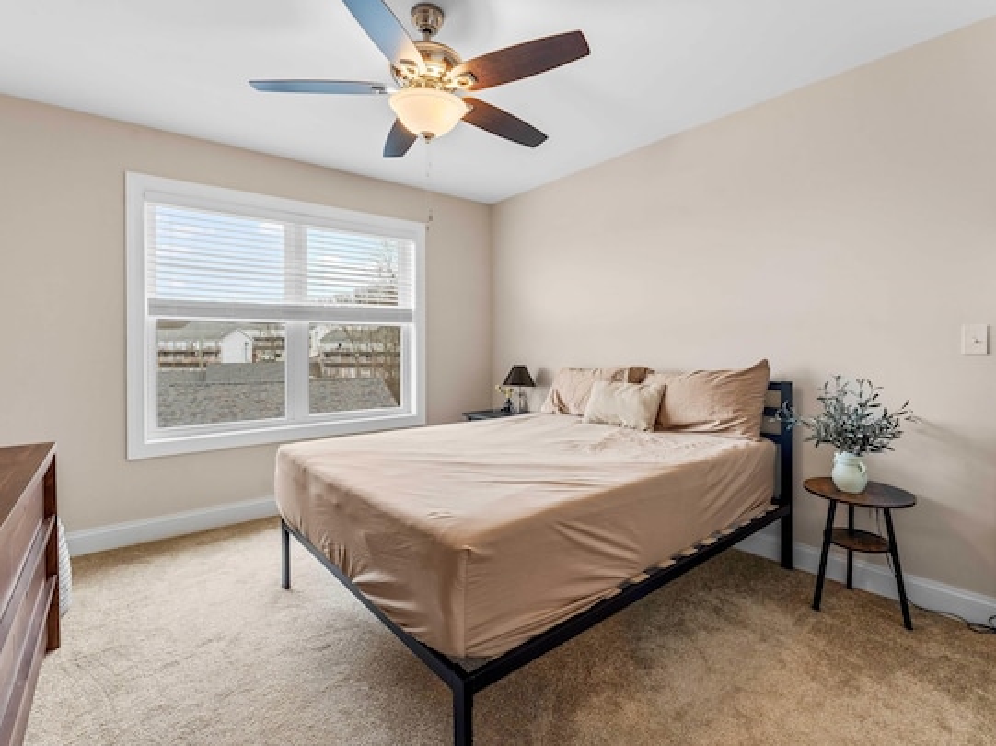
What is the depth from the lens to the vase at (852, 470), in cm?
223.6
